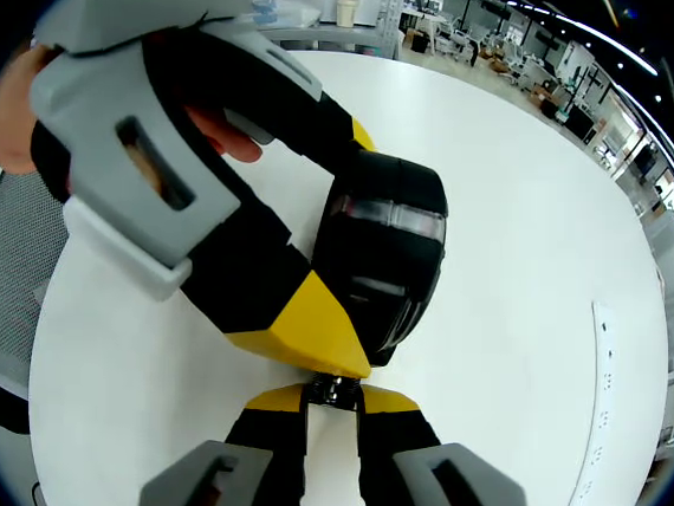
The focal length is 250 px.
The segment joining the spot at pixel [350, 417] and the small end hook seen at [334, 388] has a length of 0.03 metres.
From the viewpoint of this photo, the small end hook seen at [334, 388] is 0.10 metres away.
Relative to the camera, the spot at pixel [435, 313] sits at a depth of 0.14 metres.
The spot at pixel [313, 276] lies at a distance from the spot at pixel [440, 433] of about 0.13 metres.
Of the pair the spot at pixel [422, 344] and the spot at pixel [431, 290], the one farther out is the spot at pixel [422, 344].
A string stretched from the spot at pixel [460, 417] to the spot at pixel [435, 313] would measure 0.07 metres.
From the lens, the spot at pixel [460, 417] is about 0.11 metres away.
